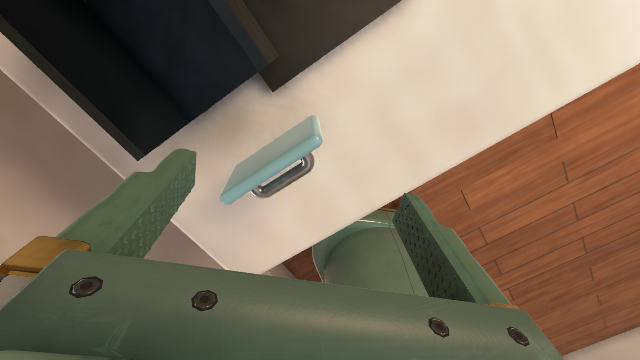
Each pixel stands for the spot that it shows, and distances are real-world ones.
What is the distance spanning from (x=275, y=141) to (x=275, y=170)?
47mm

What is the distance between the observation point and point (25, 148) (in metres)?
0.641

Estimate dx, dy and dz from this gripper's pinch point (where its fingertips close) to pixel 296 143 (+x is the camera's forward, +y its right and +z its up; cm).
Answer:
(3.9, -0.7, 3.0)

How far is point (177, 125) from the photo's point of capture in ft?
0.745

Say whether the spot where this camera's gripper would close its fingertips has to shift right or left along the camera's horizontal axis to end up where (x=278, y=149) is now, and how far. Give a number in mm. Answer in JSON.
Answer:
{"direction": "left", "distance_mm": 21}

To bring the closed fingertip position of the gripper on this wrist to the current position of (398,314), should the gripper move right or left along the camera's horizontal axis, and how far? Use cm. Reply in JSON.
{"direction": "right", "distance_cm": 2.7}

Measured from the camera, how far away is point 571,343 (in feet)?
5.722

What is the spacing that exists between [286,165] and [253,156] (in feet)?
0.184

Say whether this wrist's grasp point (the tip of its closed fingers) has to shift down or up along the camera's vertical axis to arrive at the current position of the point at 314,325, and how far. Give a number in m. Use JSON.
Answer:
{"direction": "down", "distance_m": 0.024}

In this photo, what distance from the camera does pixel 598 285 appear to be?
1517mm

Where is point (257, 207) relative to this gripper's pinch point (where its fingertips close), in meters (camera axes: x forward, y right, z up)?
(0.151, -0.058, -0.025)

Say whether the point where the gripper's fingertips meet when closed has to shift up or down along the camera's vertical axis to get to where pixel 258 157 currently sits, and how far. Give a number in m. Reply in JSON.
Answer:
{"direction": "up", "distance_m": 0.023}

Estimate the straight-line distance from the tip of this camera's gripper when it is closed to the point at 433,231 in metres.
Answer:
0.068

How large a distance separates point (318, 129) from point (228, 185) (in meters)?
0.079

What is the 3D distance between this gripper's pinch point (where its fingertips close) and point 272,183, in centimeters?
6.9

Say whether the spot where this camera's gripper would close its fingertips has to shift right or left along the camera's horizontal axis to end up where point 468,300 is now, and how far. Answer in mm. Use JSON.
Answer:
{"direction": "right", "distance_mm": 60}

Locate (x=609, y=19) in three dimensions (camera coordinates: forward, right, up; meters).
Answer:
(0.240, 0.247, 0.137)

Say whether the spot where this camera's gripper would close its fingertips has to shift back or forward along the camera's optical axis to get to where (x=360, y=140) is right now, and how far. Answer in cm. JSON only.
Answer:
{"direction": "forward", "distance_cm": 12.3}

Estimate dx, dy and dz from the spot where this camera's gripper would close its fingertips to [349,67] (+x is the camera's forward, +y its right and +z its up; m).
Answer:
(0.093, 0.035, 0.103)

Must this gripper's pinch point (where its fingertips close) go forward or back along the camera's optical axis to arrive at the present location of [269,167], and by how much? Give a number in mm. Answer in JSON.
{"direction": "forward", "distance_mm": 39}
